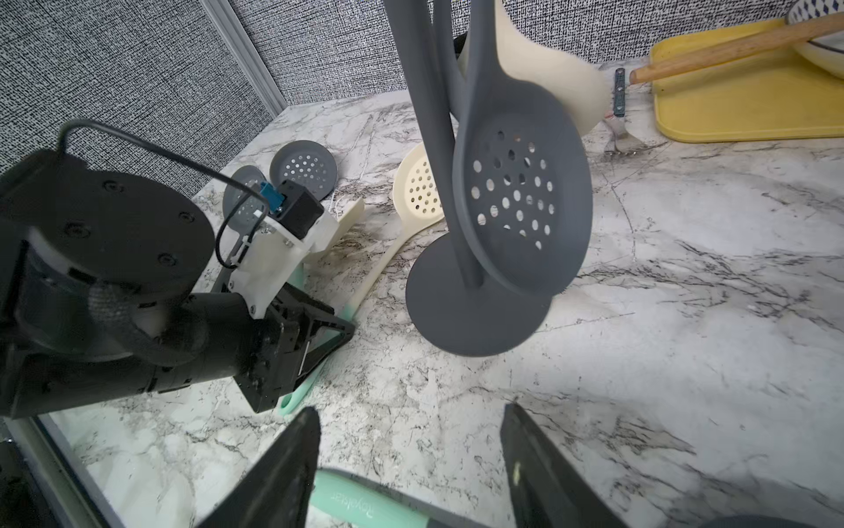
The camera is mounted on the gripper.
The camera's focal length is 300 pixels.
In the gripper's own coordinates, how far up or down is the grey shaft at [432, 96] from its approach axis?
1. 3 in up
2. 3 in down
1
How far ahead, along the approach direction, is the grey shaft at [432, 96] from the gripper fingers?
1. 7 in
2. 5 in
2
